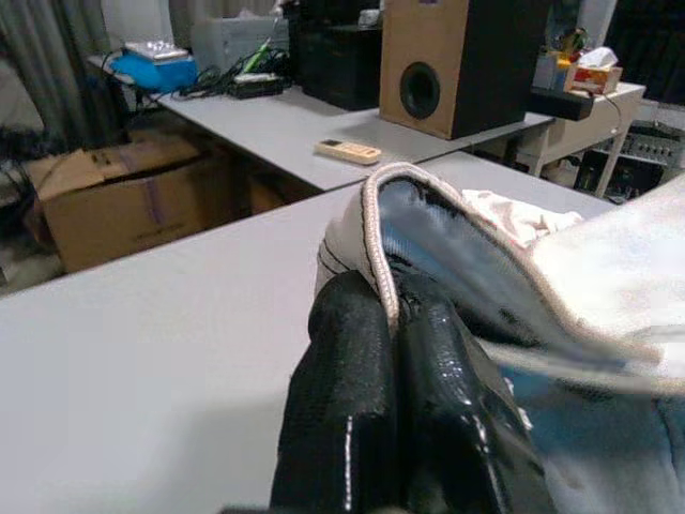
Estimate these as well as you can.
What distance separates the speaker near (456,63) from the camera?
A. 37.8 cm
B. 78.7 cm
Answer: B.
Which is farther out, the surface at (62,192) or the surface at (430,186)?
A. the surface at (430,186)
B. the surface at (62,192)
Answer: B.
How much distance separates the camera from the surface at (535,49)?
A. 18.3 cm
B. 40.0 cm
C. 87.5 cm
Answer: C.
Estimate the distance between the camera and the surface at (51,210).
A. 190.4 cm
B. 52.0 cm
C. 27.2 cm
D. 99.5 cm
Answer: D.
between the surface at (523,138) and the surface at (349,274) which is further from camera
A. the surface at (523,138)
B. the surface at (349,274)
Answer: A.
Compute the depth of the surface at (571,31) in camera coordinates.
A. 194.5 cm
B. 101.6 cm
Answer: B.
